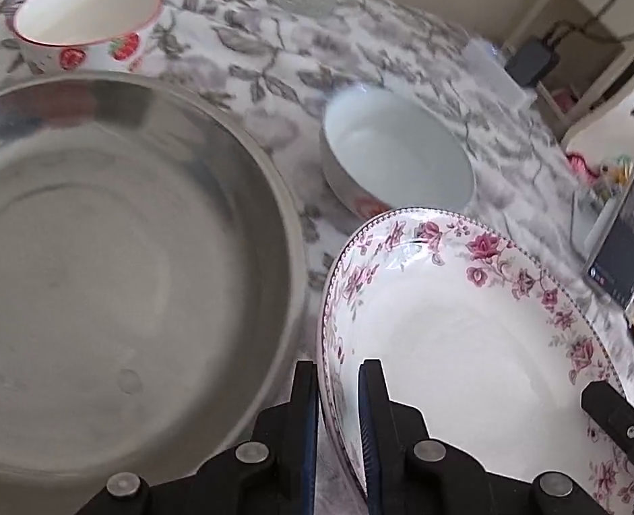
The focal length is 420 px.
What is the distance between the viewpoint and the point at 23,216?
175 millimetres

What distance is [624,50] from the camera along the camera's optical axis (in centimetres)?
40.8

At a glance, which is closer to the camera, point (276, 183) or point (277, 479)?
point (277, 479)

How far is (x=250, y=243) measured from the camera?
0.20 meters

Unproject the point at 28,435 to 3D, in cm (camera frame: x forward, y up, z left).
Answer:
(13.1, -7.4, 12.3)

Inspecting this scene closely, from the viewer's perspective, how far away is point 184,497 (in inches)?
2.77

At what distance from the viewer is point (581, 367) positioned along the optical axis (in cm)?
18.7

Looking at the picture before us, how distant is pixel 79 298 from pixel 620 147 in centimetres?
69.4

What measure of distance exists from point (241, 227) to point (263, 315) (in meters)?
0.05

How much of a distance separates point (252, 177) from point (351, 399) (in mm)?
116

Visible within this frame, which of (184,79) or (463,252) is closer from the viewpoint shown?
(463,252)

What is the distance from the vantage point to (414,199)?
0.28 m

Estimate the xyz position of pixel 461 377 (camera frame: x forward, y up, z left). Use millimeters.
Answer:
(180, -56, -67)

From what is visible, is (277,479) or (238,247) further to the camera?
(238,247)

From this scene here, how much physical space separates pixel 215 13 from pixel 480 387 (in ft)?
1.28

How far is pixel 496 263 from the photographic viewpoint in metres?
0.20

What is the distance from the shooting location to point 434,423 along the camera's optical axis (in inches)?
6.35

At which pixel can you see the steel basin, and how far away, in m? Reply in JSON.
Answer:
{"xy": [66, 276], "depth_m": 0.172}
